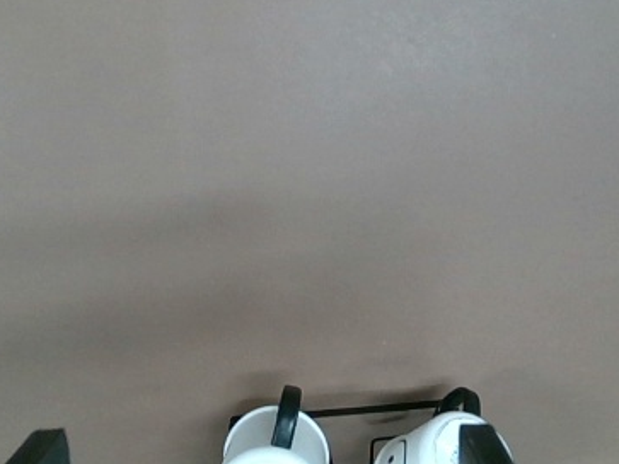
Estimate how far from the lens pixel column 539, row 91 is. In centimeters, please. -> Approx. 60.1cm.
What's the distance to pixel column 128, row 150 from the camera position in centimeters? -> Approx. 61.4cm.
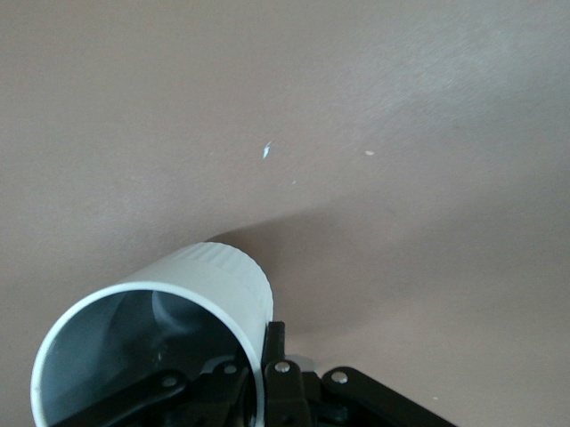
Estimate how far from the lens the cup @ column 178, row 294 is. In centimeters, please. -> Approx. 12.4cm.
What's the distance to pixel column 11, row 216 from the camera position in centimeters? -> Approx. 22.2cm.
